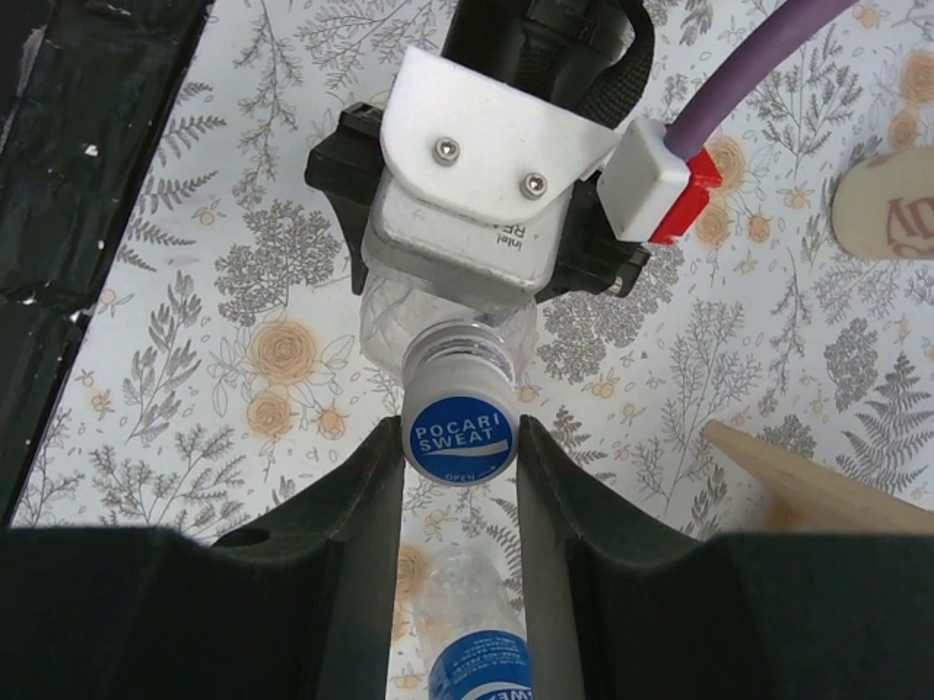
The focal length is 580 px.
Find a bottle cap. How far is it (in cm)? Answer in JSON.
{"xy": [458, 404], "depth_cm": 12.8}
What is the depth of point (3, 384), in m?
0.329
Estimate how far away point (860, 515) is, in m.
0.313
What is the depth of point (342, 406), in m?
0.373
